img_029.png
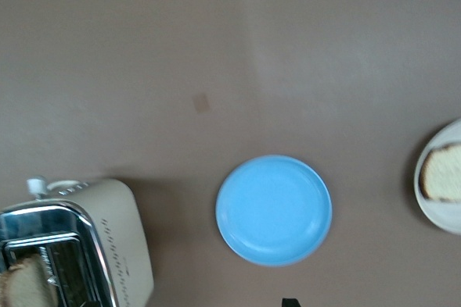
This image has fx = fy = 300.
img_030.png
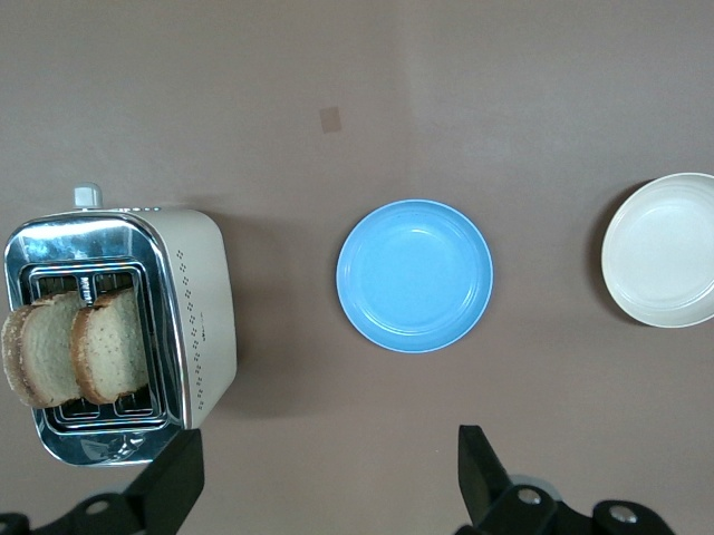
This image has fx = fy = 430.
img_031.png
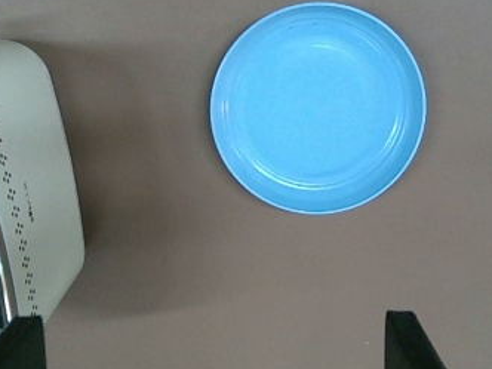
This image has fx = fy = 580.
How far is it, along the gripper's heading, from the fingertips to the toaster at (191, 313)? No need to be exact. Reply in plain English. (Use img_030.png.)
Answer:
Moving straight along its axis, the tool tip reaches the level of the toaster at (191, 313) after 0.27 m.
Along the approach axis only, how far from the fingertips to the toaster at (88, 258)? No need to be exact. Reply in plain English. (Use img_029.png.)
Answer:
The approach depth from the fingertips to the toaster at (88, 258) is about 0.23 m.
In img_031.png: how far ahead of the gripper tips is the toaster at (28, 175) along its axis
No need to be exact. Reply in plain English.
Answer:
The gripper's remaining advance to be level with the toaster at (28, 175) is 0.28 m.
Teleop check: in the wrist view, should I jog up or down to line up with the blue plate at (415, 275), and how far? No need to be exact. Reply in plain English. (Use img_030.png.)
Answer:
In the gripper frame, the vertical correction needed to align with the blue plate at (415, 275) is 0.02 m up.
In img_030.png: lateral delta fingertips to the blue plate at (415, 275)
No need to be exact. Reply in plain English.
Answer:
Lining my fingers up with the blue plate at (415, 275) takes a sideways move of 0.08 m right.
